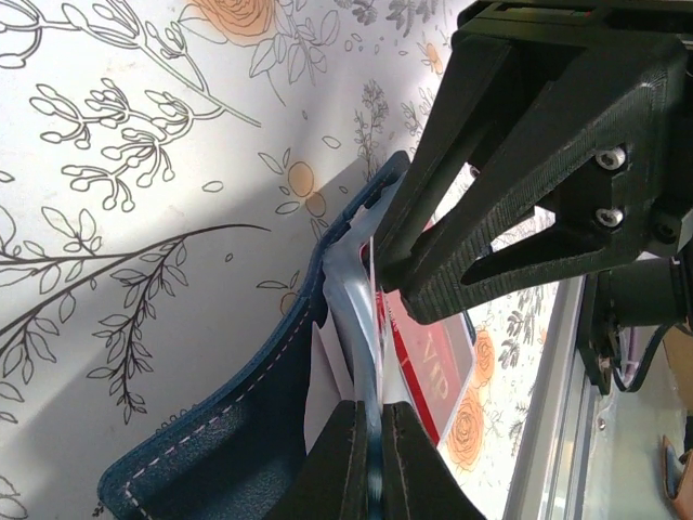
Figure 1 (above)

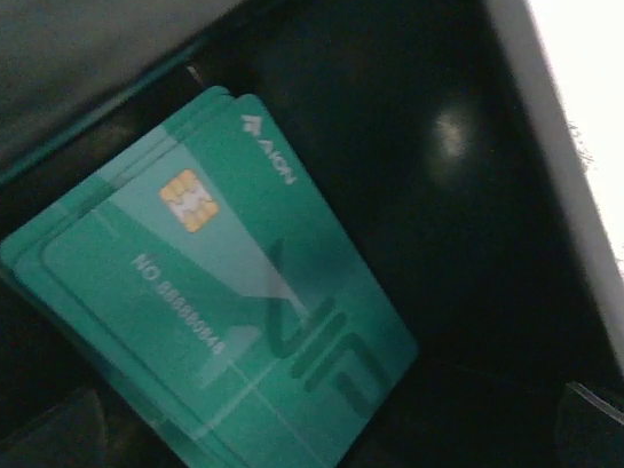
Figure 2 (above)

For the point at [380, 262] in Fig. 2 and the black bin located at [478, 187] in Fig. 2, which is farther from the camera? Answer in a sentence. I'd go with the point at [380, 262] in Fig. 2.
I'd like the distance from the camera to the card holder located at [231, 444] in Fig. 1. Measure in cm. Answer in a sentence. That's 11.3 cm.
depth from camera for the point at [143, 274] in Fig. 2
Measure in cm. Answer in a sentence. Its depth is about 9.6 cm.
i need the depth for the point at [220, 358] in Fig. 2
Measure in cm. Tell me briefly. 10.5 cm, roughly.
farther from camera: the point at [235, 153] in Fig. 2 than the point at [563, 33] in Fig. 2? no
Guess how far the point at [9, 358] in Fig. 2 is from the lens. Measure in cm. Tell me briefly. 9.9 cm, roughly.
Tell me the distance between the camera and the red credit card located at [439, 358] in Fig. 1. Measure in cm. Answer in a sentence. Its depth is about 17.8 cm.
